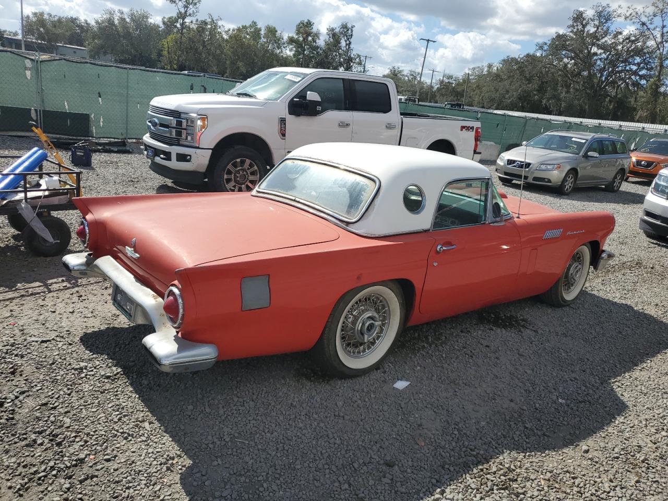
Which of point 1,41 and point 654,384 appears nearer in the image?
point 654,384

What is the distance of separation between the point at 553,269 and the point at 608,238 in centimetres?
502

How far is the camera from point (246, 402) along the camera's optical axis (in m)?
3.19

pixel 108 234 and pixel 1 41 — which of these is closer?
pixel 108 234

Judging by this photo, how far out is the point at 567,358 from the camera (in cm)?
430

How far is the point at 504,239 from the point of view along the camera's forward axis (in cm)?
421

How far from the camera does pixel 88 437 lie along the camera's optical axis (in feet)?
8.95

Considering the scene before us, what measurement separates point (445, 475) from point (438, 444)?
25 centimetres

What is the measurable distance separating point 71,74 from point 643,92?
2311 inches

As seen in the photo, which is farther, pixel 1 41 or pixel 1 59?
pixel 1 41

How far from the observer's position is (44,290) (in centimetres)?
441

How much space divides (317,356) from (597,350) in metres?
2.71

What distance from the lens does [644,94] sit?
5453 centimetres

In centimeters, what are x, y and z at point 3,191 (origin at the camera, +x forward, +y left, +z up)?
(468, 305, 54)

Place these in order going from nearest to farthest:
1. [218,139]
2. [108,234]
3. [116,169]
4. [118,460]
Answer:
1. [118,460]
2. [108,234]
3. [218,139]
4. [116,169]

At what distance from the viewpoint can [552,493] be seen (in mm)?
2736

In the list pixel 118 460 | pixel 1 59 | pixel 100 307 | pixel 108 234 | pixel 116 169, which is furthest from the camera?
pixel 1 59

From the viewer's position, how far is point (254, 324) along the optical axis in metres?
2.88

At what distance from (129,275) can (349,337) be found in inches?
59.8

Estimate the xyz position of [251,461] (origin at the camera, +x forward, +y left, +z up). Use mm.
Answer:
(2701, 440, -1124)

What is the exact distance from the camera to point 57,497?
234 centimetres

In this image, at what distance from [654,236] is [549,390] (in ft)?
23.7

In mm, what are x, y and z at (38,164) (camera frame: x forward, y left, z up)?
(5395, 3138, 918)
